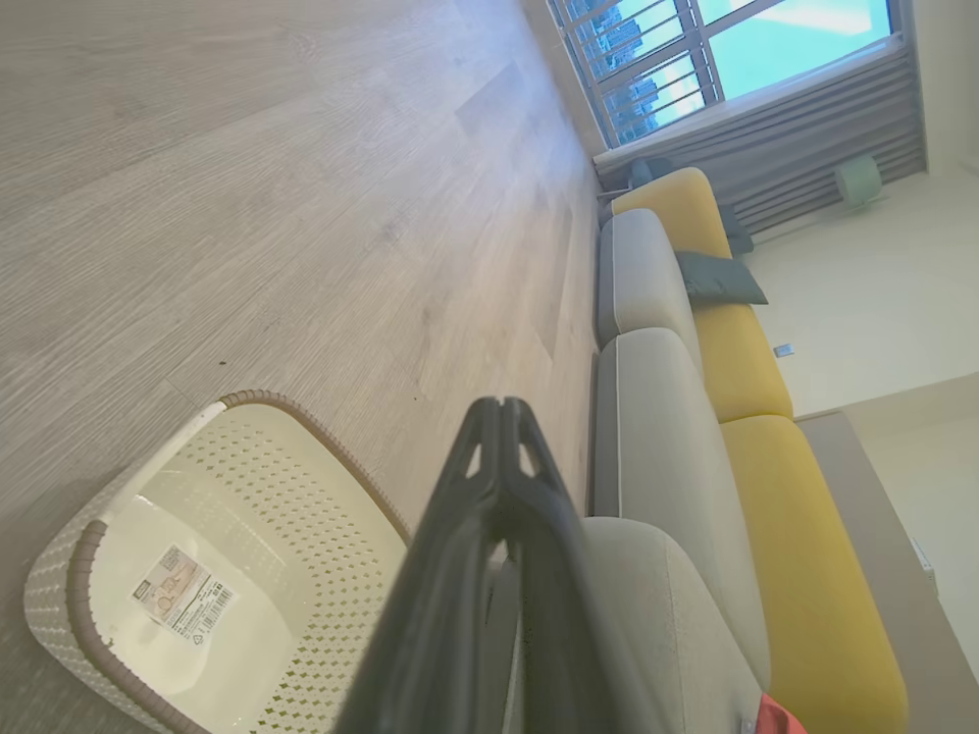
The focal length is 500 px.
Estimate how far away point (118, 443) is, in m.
0.46
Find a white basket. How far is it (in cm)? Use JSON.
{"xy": [211, 630], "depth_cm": 46.3}
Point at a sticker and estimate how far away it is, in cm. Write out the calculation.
Pixel: (184, 597)
Edges: (150, 570), (218, 622)
Size in pixels = √((218 − 150)² + (622 − 570)²) = 86 px
Real size ≈ 8.2 cm
Distance from the camera = focal length × real size / size in pixels = 500 × 8.2 / 86 = 47.7 cm
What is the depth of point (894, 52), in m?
3.14
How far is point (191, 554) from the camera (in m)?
0.47
